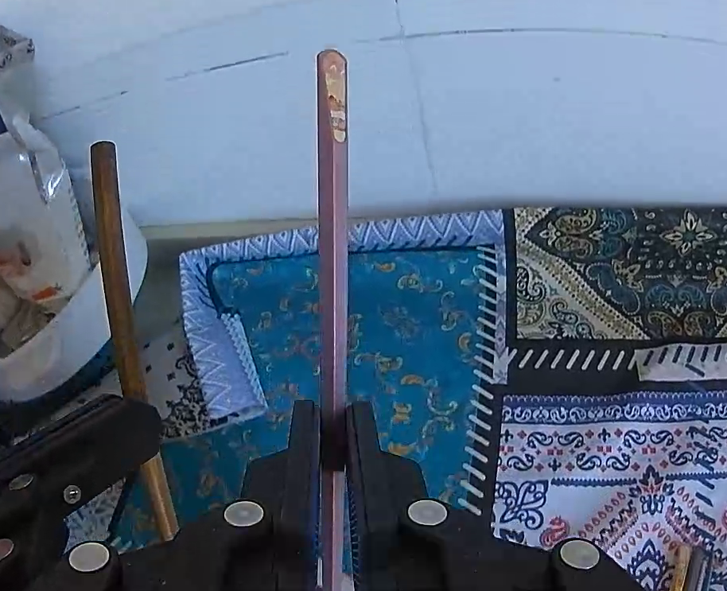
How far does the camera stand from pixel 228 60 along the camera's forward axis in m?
0.259

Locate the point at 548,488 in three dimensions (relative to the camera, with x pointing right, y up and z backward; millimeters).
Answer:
(101, -103, -236)

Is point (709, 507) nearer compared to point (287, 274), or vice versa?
point (709, 507)

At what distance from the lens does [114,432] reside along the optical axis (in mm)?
118

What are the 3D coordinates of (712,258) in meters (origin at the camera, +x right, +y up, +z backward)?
(0.232, 0.025, -0.265)

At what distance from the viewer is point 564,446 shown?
0.250 m

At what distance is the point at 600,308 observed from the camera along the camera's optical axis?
0.985 feet

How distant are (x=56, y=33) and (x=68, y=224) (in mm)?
141

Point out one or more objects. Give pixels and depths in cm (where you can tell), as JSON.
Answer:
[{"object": "brown chopstick", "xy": [118, 281], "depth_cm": 13.3}, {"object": "reddish-purple chopstick", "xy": [332, 249]}]

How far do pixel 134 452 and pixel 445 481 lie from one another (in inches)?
7.11

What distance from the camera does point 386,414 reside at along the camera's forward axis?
289 millimetres

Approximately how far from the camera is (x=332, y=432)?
112 mm

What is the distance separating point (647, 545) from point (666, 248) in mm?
179

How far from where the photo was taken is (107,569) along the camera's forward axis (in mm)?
59

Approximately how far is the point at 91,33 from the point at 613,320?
0.391 metres

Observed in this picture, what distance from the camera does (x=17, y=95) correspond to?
20.6cm

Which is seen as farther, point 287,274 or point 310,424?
point 287,274

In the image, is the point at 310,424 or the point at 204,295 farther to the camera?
the point at 204,295
